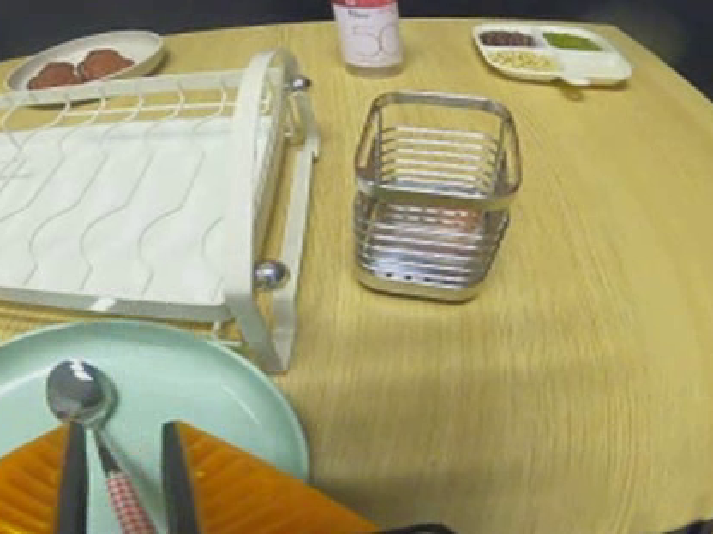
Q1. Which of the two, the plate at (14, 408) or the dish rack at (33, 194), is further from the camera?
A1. Between the plate at (14, 408) and the dish rack at (33, 194), the greater distance from the camera belongs to the dish rack.

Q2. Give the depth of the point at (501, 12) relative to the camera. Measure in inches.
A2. The range from the camera to the point at (501, 12) is 26.8 in.

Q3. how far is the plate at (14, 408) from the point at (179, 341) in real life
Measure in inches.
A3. The distance separating the point at (179, 341) and the plate at (14, 408) is roughly 3.7 in.

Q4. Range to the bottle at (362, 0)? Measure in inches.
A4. Measured from the camera, the bottle at (362, 0) is 17.1 in away.

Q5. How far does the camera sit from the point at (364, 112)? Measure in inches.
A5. Along the camera's viewing axis, the point at (364, 112) is 18.4 in out.

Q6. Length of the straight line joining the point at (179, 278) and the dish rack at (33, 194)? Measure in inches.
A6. As the crow flies, the point at (179, 278) to the dish rack at (33, 194) is 7.0 in.

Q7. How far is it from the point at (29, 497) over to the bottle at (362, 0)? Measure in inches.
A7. Measured in 3D, the distance from the point at (29, 497) to the bottle at (362, 0) is 18.5 in.

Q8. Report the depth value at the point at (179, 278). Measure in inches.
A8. The range from the camera to the point at (179, 278) is 13.0 in.

